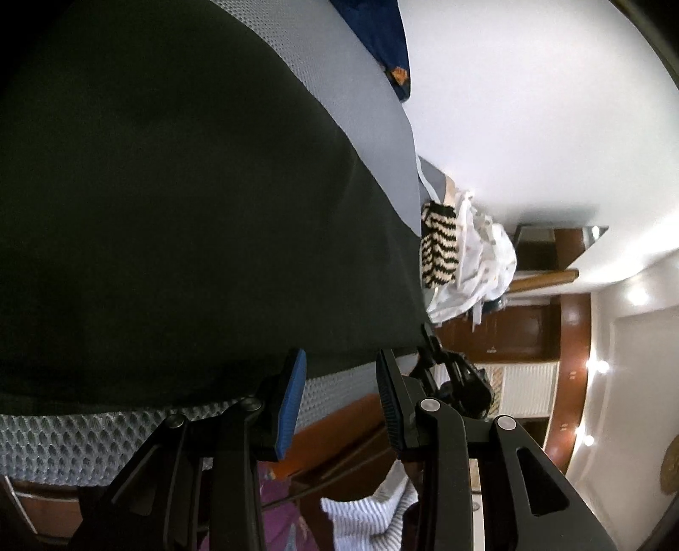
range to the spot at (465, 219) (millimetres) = 937
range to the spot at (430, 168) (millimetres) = 806
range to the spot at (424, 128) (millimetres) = 647
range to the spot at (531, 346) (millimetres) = 3038
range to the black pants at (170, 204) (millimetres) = 88
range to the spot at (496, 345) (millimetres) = 3330
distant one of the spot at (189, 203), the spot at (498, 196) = spot at (498, 196)
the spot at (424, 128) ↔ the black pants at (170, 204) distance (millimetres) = 783
